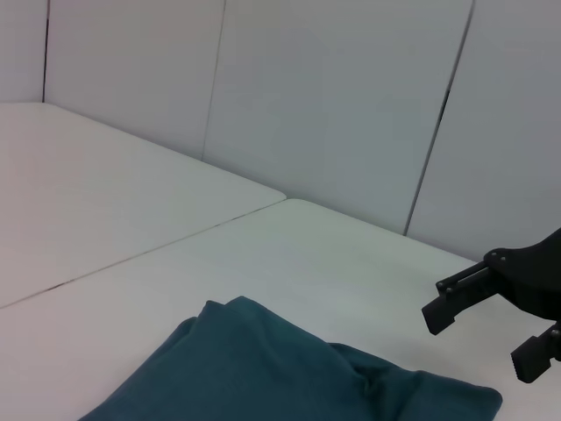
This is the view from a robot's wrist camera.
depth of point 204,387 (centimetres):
38.3
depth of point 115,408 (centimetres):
34.8
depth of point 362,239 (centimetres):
74.7
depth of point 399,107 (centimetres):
78.3
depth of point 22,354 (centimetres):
37.8
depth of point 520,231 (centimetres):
74.1
